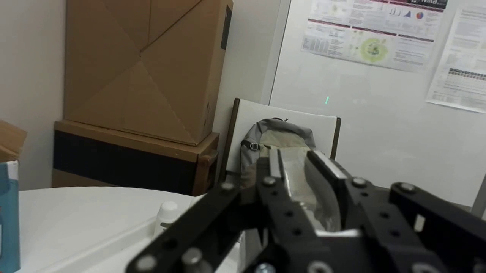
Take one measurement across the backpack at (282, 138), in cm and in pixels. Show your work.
Actual span ≈ 27.8 cm
Opposite edges: (240, 149), (311, 131)
Apparent span = √((311 - 240)² + (149 - 131)²) = 73 px
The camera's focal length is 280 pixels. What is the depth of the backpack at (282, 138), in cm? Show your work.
Distance from the camera = focal length × actual span / apparent span = 280 × 27.8 / 73 = 106.6 cm
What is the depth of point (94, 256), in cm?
39.2
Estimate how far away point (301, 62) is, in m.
1.709
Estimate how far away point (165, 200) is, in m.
0.641
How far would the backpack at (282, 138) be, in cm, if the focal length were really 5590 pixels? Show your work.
Distance from the camera = focal length × actual span / apparent span = 5590 × 27.8 / 73 = 2128.8 cm
